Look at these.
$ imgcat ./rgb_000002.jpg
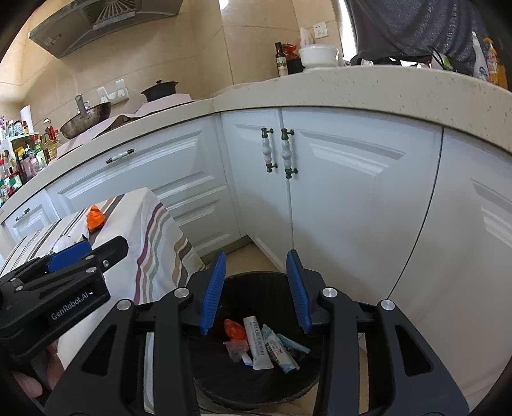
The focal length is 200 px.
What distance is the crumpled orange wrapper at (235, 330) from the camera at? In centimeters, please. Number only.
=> 36.6
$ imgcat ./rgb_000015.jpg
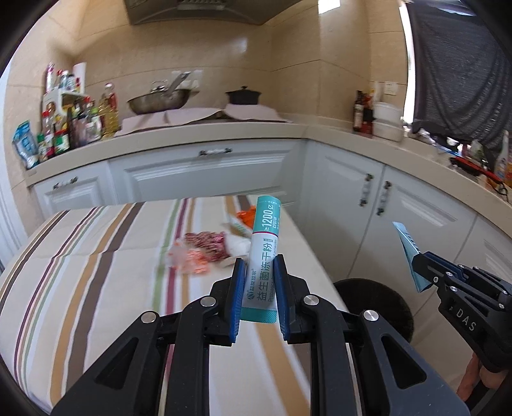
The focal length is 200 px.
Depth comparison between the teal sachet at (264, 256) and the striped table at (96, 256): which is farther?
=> striped table
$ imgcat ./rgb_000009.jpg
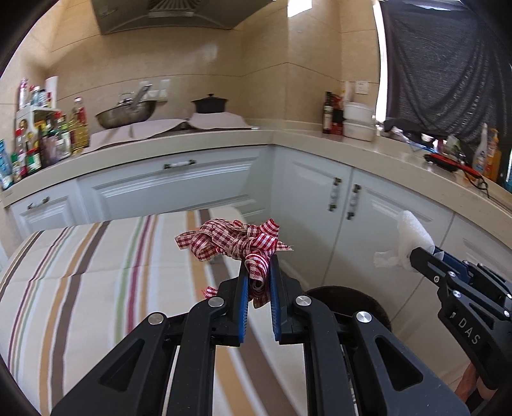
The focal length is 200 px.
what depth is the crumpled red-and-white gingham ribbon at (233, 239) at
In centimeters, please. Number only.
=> 12.0
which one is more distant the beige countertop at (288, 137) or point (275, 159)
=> point (275, 159)
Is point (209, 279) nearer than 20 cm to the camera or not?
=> no
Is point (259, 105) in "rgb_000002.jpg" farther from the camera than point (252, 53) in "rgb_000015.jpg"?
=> no
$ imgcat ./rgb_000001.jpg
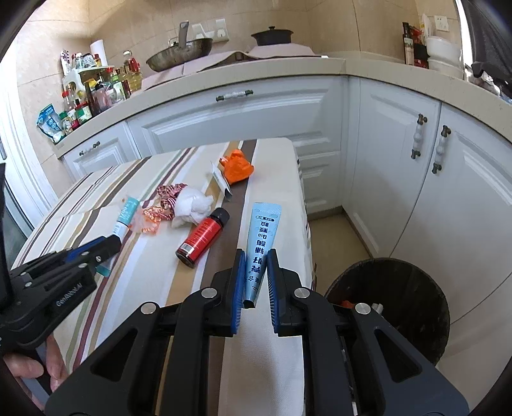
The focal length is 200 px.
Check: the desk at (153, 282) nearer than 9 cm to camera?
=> no
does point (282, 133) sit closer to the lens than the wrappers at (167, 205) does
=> no
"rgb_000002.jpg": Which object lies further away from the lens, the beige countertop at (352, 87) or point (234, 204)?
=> point (234, 204)
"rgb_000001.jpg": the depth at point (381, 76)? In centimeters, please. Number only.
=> 37.0
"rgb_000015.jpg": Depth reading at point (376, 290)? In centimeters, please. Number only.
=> 45.8
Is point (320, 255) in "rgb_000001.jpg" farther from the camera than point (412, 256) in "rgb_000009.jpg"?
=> yes
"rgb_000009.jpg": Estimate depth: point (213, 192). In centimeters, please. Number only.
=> 76.9
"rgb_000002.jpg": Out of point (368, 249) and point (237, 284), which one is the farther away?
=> point (237, 284)
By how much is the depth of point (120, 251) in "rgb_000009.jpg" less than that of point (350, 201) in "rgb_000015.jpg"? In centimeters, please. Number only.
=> 35.4
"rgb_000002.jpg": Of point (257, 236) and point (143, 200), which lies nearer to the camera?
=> point (143, 200)
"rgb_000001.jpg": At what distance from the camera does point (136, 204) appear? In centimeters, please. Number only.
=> 18.2
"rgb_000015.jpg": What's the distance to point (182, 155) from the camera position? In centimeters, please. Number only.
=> 62.3
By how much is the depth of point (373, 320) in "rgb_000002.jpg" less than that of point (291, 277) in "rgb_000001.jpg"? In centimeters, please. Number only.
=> 3.2
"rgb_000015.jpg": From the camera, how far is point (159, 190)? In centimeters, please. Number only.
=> 64.4
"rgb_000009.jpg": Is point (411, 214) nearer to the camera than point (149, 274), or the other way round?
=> point (411, 214)
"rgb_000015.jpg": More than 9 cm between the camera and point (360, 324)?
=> no
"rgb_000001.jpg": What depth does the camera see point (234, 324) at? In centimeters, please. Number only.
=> 6.6
